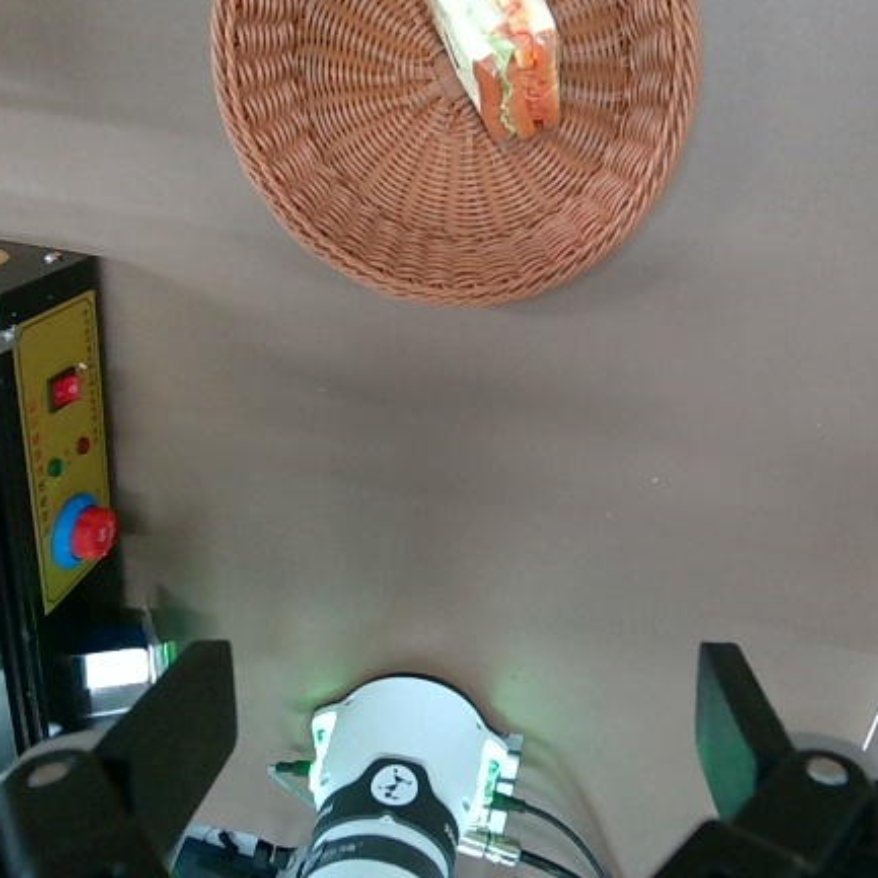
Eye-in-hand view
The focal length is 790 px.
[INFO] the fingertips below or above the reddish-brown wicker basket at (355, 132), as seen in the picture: below
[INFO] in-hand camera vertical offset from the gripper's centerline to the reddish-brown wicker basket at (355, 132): up by 170 millimetres
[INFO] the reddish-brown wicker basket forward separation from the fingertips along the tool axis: 400 millimetres
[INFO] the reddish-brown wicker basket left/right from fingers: left by 103 millimetres
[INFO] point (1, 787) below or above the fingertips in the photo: below
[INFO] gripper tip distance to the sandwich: 357 millimetres
